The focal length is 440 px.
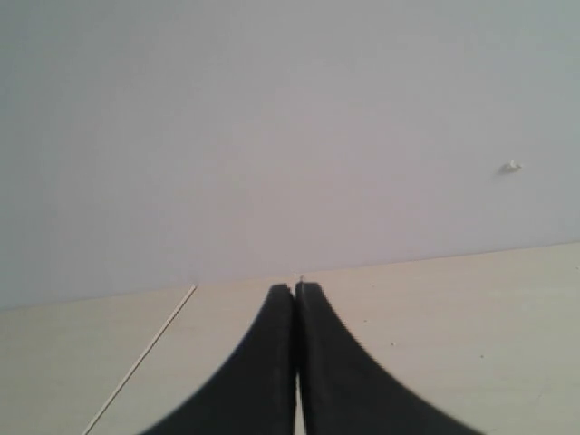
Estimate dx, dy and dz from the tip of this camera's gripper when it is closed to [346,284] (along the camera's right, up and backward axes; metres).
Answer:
(0.086, -0.099, -0.556)

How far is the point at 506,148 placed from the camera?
603 millimetres

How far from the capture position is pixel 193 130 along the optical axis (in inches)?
25.90

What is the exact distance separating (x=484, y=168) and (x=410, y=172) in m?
0.10

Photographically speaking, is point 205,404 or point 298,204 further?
point 298,204

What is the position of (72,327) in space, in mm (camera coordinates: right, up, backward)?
(-351, -212, -734)

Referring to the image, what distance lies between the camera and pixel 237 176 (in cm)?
67.7

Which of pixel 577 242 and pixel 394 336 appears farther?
pixel 577 242

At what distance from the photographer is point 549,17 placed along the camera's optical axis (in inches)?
21.02

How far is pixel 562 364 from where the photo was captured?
0.43 m

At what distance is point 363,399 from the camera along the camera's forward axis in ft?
0.22

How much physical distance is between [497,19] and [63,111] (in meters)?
0.61

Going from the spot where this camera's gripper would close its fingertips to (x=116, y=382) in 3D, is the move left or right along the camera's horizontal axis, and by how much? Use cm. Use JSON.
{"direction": "left", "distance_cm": 21.4}

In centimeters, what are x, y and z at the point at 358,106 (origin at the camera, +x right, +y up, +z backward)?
(9.5, 12.4, -60.9)

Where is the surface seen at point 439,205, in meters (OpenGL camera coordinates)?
(0.218, -0.011, -0.649)

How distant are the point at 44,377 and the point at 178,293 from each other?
229 mm

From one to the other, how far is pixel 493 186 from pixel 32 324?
78.4 centimetres

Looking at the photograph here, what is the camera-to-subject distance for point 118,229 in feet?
2.45

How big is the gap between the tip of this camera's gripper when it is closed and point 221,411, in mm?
56

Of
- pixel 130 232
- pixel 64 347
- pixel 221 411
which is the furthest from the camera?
pixel 130 232

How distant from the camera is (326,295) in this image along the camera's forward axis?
65.6cm

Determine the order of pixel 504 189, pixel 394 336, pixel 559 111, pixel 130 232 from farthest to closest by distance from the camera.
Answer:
pixel 130 232, pixel 504 189, pixel 559 111, pixel 394 336

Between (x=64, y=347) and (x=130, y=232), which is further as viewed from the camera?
(x=130, y=232)

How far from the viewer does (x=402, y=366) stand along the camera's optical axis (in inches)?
18.68

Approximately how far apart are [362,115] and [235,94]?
179mm

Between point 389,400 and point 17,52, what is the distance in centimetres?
74.9

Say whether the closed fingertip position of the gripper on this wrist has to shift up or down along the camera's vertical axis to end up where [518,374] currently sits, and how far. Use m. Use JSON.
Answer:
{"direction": "down", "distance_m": 0.137}
